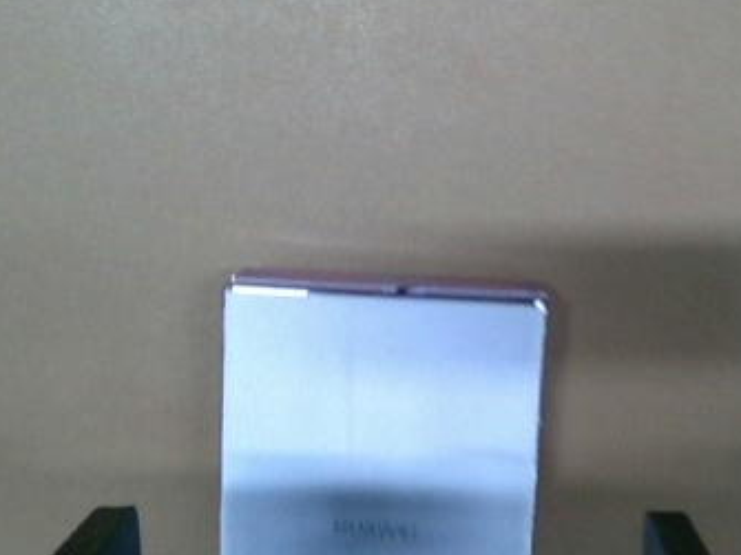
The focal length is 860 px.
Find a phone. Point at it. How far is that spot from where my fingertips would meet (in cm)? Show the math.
Where the fingertips would meet: at (400, 533), depth ≈ 16.4 cm
Phone: at (379, 416), depth ≈ 19.8 cm
Ahead = object depth − fingertip depth = 19.8 − 16.4 = 3.4 cm
Right of the fingertips ≈ -0.7 cm
Down from the fingertips ≈ -1.5 cm
Total distance = √(ahead² + right² + down²) = √(3.4² + (-0.7)² + (-1.5)²) = 3.8 cm
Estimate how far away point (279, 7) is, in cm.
20.2
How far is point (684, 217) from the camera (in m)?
0.20
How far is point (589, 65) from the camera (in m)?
0.20
